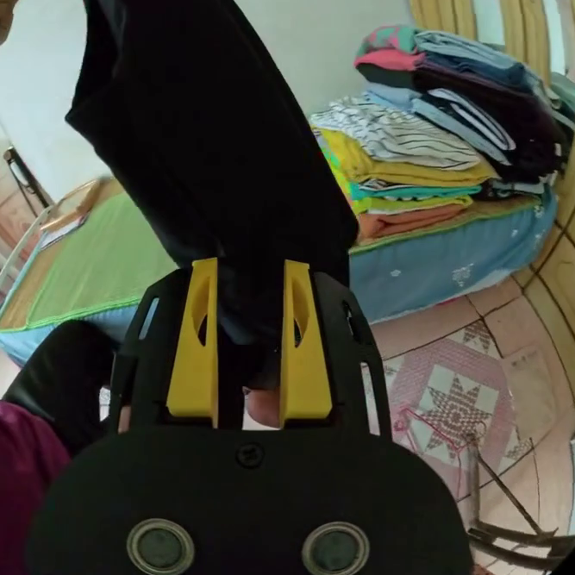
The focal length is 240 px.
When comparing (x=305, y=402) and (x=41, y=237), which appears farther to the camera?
(x=41, y=237)

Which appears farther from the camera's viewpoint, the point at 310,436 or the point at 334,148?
the point at 334,148

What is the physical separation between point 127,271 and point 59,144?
135.3 cm

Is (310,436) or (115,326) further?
(115,326)

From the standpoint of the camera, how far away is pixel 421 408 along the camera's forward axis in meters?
0.758

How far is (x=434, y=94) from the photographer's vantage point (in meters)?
0.516

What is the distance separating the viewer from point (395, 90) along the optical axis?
0.683 meters

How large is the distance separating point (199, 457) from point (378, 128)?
544 mm

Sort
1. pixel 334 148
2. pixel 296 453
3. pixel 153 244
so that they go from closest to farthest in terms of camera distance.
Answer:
pixel 296 453, pixel 334 148, pixel 153 244

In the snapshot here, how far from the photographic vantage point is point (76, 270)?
0.676 metres

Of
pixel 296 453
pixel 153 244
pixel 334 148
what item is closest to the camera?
pixel 296 453

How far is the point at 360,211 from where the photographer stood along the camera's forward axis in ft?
1.567

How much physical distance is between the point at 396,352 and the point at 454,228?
1.785ft

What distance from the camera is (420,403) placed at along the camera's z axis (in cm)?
76.7

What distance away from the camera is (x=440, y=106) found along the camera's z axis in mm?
518

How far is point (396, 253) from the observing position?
51.7 centimetres

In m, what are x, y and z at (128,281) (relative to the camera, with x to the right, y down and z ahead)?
(-0.440, -0.011, 0.576)

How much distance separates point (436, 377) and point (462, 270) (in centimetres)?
43.6

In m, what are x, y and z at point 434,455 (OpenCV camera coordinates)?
(0.527, 0.577, 0.648)

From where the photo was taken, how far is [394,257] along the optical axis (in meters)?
0.524

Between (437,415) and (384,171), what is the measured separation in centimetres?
82.5

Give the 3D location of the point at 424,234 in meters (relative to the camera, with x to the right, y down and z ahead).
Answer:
(0.315, -0.114, 0.502)

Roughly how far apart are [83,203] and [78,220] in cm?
11.8
